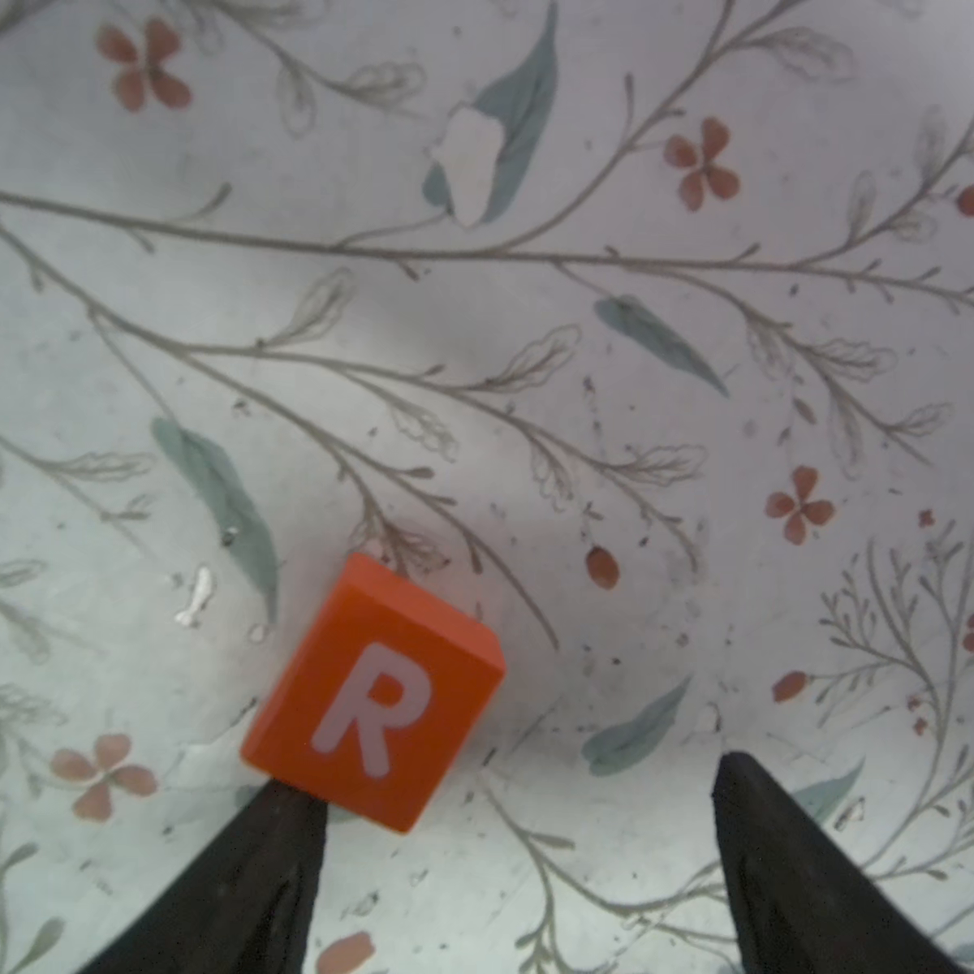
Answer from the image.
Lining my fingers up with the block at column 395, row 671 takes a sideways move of 2 cm left.
